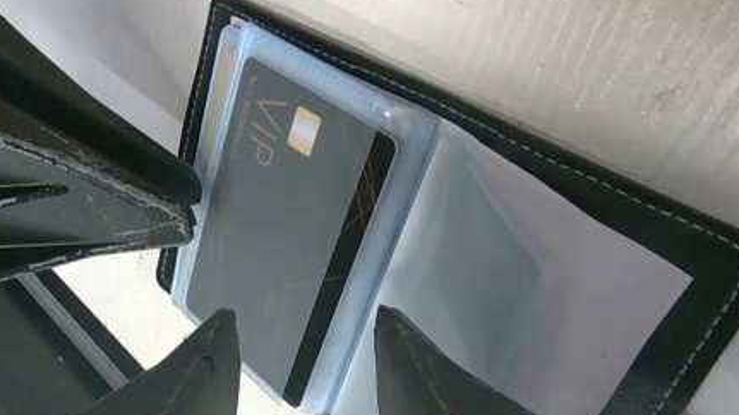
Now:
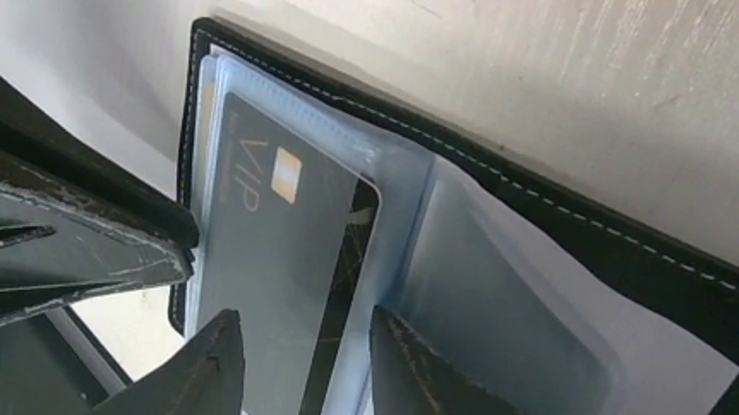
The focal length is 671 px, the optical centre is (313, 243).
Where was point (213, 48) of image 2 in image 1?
[234, 20]
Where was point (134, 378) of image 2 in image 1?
[121, 339]
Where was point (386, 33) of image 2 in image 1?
[418, 19]
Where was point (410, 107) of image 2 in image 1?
[435, 86]
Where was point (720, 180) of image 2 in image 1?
[707, 158]
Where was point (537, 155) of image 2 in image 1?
[551, 132]
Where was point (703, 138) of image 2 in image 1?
[696, 122]
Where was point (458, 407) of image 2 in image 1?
on the gripper
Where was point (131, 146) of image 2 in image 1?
[138, 112]
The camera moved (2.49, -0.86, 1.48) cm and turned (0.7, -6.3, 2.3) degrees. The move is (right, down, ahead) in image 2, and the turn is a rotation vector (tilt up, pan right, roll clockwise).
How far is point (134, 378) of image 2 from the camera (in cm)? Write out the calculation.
Match in image 1: (121, 339)
Lens distortion: small
With the camera's turn undone = (121, 339) rotated by (-0.7, 6.3, -2.3) degrees = (202, 351)
Parallax in x = 202 - 134 = 68 px
Pixels from centre = 202 - 313 = -111 px
Depth = (focal length · move right - pixels from centre · move ahead) / parallax = (671 · 2.49 - (-111) · 1.48) / 68 = (1670.79 - (-164.28)) / 68 = 1835.07 / 68 = 27.0 cm
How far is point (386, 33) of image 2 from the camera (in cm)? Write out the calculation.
Match in image 1: (418, 19)
Lens distortion: small
With the camera's turn undone = (418, 19) rotated by (-0.7, 6.3, -2.3) degrees = (485, 17)
Parallax in x = 485 - 386 = 99 px
Pixels from centre = 485 - 313 = 172 px
Depth = (focal length · move right - pixels from centre · move ahead) / parallax = (671 · 2.49 - 172 · 1.48) / 99 = (1670.79 - 254.56) / 99 = 1416.23 / 99 = 14.3 cm
